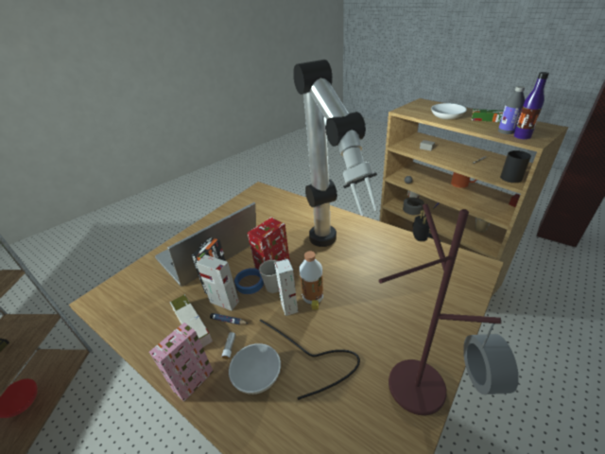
### Depth comparison between pixel (95, 247) and pixel (330, 235): which is farther? Answer in a sentence.
Pixel (95, 247) is the more distant one.

### Depth comparison between the charger seen at (421, 228) and the bottle seen at (311, 278): which is farther? Answer in a sentence.
The bottle is the more distant one.

### Depth comparison between pixel (337, 270) and pixel (406, 173): which is farther? Answer in a sentence.
Pixel (406, 173) is the more distant one.

### Depth comparison between the box seen at (268, 242) and pixel (300, 206): which is farther? Answer in a sentence.
Pixel (300, 206) is the more distant one.

### Where along the depth axis is pixel (264, 394), counting from the camera? Tell me briefly.
Somewhere near 31.3 in.

### The box seen at (268, 242) and the charger seen at (421, 228): distance? Tell me briefly.
Best guess: 19.9 in.

### depth of pixel (368, 353)
Tell me briefly.
Maybe 34.0 in.

